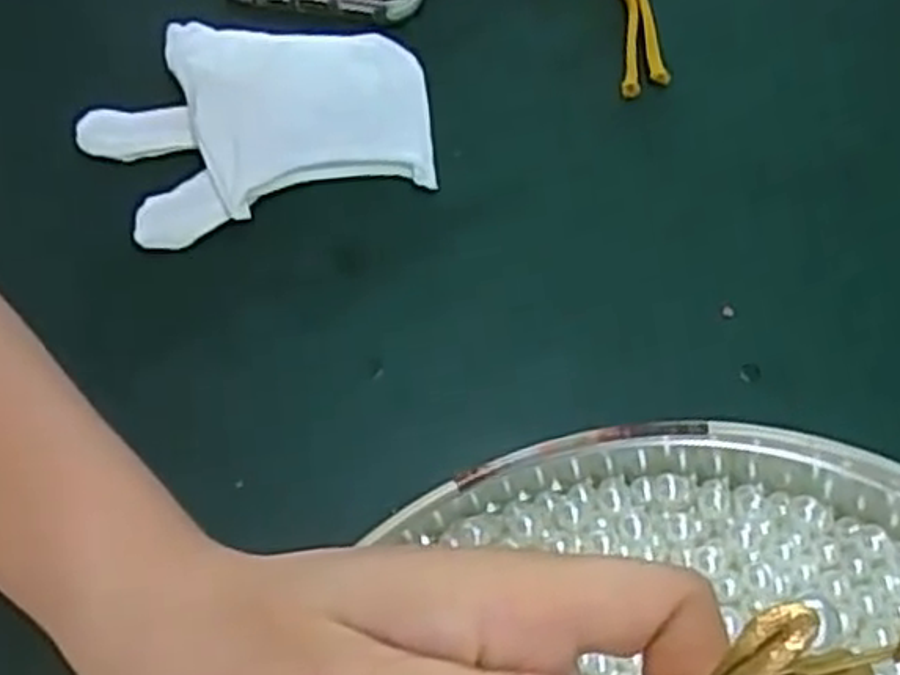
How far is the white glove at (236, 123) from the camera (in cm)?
38.0
